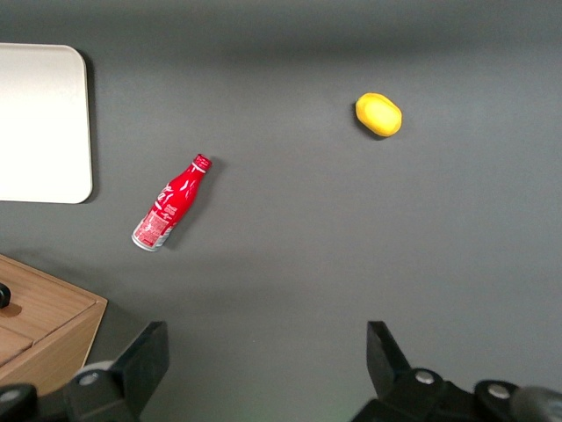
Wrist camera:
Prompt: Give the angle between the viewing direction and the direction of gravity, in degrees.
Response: about 9°

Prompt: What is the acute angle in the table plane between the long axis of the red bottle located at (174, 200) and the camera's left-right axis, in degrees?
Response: about 52°

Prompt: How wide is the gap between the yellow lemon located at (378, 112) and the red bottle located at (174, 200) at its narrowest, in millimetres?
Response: about 250 millimetres

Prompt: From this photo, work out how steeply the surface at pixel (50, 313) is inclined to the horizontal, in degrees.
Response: about 88°

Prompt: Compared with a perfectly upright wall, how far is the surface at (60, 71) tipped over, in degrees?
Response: about 90°

